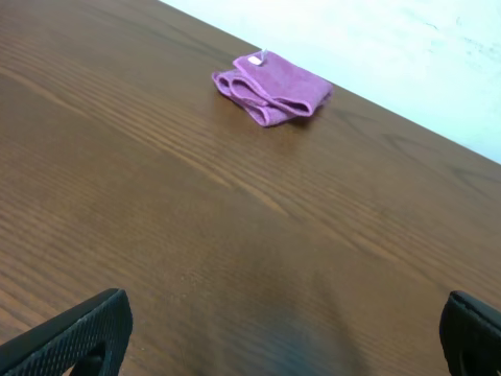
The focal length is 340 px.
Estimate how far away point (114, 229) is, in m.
0.26
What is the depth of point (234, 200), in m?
0.32
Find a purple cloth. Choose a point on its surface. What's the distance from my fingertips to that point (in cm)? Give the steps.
Where the fingertips would meet: pixel (279, 308), depth: about 9.5 cm
Purple cloth: pixel (279, 92), depth: about 42.7 cm
Forward = object depth - fingertip depth = 42.7 - 9.5 = 33.2 cm
Right of the fingertips: about -0.4 cm
Down from the fingertips: about -15.5 cm
Straight-line distance = sqrt(forward^2 + right^2 + down^2) = sqrt(33.2^2 + (-0.4)^2 + (-15.5)^2) = 36.6 cm
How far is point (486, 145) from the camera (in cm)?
59.7
